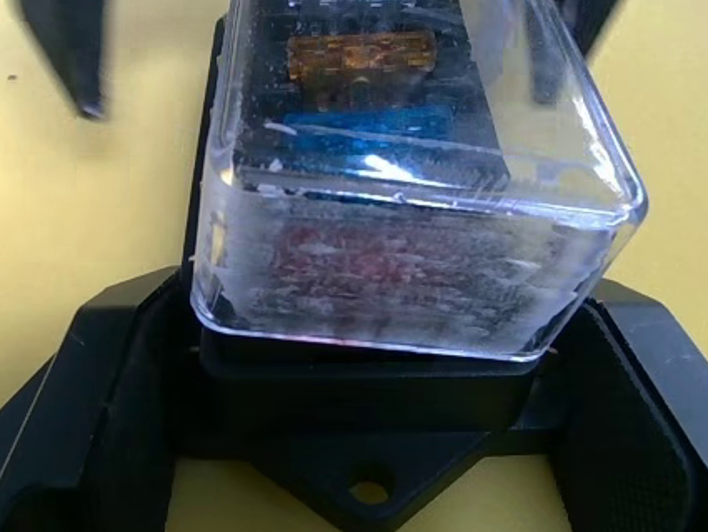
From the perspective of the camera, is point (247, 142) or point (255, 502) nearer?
point (247, 142)

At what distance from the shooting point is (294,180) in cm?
6.0

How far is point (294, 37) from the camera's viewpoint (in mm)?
78

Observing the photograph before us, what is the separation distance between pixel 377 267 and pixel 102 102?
6.8cm

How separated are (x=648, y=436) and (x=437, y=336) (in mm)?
22

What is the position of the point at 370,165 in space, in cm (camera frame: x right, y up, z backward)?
(0.1, 0.9, -6.2)

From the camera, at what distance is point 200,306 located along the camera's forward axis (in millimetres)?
70

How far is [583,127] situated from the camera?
7.1 cm

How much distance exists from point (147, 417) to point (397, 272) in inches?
1.24

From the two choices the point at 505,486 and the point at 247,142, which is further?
the point at 505,486

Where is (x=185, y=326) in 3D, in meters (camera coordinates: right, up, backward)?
(-0.021, -0.007, -0.081)

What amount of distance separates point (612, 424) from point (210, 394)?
4.3cm

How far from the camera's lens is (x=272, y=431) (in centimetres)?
7.9

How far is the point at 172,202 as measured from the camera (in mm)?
114

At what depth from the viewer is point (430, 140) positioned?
66 mm

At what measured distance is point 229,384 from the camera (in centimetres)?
7.3

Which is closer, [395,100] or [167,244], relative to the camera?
[395,100]
